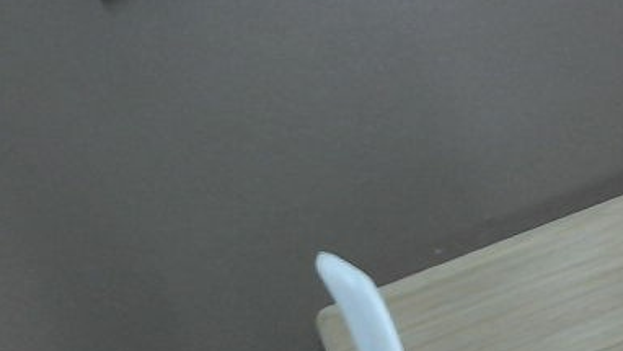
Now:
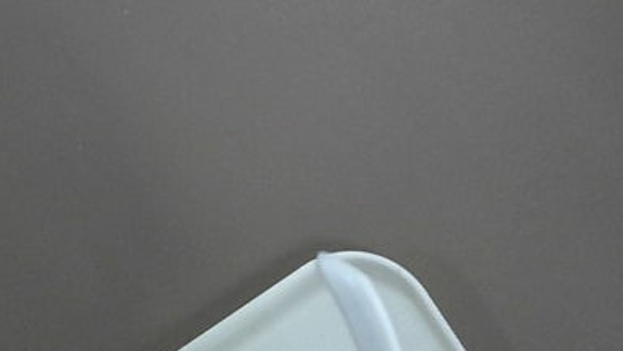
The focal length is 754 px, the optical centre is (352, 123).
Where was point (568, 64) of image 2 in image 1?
[155, 152]
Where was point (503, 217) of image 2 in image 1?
[27, 313]
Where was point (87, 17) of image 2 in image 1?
out of view
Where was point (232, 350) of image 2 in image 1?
out of view
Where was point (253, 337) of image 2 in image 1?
out of view
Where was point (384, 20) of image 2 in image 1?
out of view
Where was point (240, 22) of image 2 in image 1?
out of view
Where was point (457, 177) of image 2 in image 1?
out of view
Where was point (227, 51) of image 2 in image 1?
out of view
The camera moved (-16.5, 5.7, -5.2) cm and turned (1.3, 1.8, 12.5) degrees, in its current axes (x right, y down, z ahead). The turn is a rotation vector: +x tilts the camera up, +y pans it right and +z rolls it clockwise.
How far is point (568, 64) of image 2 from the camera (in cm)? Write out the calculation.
In image 1: (155, 152)
Lens distortion: small
With the camera's turn undone = (155, 152) rotated by (-1.3, -1.8, -12.5) degrees = (142, 214)
Shift in x = 142 - 568 = -426 px
Pixels from centre = 142 - 352 = -210 px
Depth = (focal length · move right - pixels from centre · move ahead) / shift = (754 · (-16.5) - (-210) · (-5.2)) / (-426) = (-12441 - 1092) / (-426) = -13533 / (-426) = 31.8 cm
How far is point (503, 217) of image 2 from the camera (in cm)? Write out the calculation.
In image 1: (27, 313)
Lens distortion: small
With the camera's turn undone = (27, 313) rotated by (-1.3, -1.8, -12.5) degrees = (48, 404)
Shift in x = 48 - 503 = -455 px
Pixels from centre = 48 - 352 = -304 px
Depth = (focal length · move right - pixels from centre · move ahead) / shift = (754 · (-16.5) - (-304) · (-5.2)) / (-455) = (-12441 - 1580.8) / (-455) = -14021.8 / (-455) = 30.8 cm
